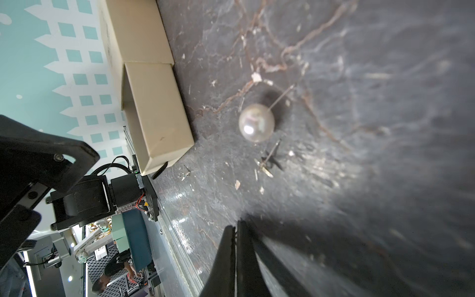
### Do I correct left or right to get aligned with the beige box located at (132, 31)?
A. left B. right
A

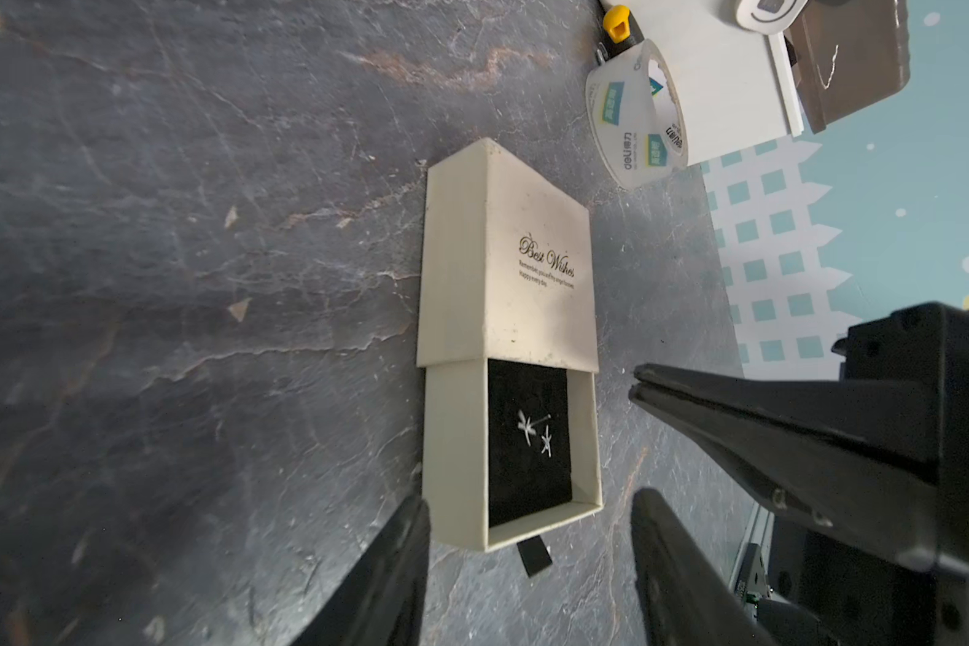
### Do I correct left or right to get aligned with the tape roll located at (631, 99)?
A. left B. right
B

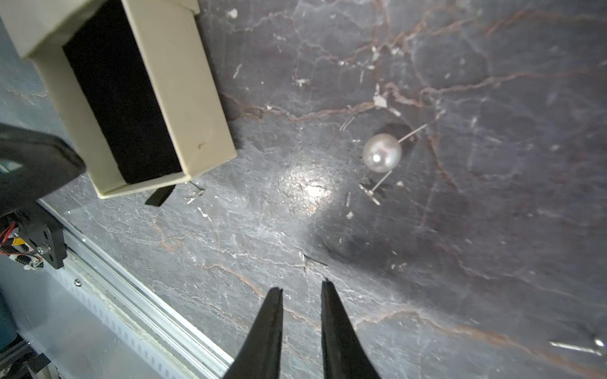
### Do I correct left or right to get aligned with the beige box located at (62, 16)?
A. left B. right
A

